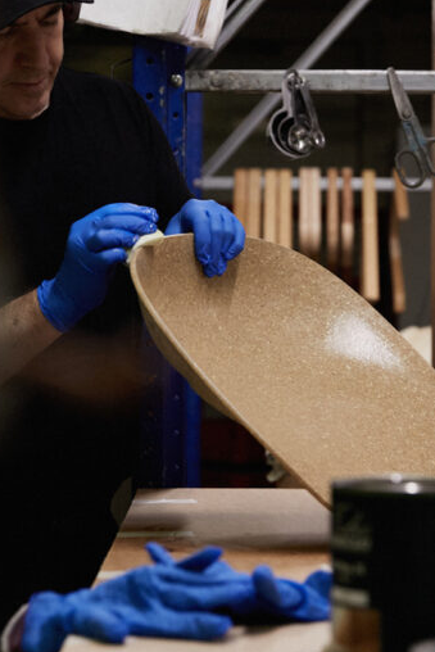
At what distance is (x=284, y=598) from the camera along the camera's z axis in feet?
4.03

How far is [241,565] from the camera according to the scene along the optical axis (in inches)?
62.2

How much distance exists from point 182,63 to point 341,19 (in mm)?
1623

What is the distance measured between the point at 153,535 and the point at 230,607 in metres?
0.54

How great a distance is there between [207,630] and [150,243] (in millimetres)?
707

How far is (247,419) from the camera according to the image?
1.58 metres

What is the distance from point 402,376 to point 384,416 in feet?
0.32

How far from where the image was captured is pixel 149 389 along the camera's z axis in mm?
2402

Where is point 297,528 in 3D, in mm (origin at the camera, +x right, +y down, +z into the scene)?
(110, 278, 1822)

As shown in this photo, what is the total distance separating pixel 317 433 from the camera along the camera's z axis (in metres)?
1.69

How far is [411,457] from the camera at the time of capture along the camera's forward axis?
1718mm

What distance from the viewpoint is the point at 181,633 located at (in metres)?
1.18

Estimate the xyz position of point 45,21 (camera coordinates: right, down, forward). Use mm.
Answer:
(-269, -478, 2061)

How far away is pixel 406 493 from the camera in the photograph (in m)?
0.96

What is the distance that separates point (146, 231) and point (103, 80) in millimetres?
500

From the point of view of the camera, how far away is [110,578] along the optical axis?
1.36 metres

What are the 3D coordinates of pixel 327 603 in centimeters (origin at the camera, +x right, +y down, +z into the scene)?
(11, 27, 127)

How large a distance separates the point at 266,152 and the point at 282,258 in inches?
194
